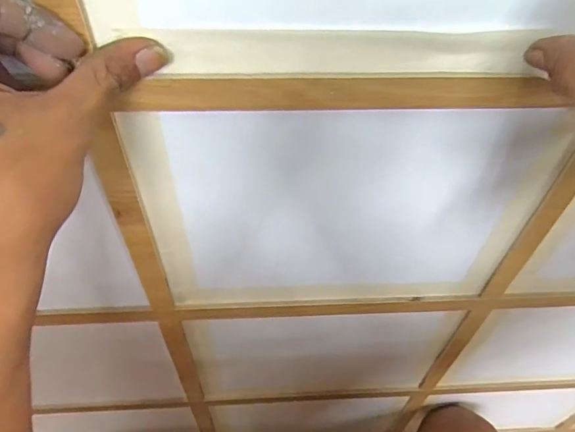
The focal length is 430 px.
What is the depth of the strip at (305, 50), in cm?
23.3
